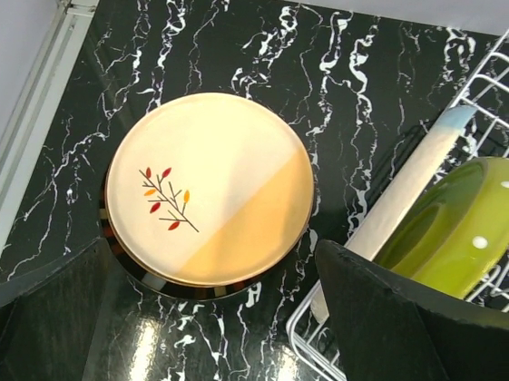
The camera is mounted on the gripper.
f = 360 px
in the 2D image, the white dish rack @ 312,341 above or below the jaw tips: below
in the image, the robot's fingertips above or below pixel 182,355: above
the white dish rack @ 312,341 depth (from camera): 372 millimetres
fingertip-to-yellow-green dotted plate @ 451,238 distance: 159 millimetres
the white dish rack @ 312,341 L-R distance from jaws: right 99 millimetres
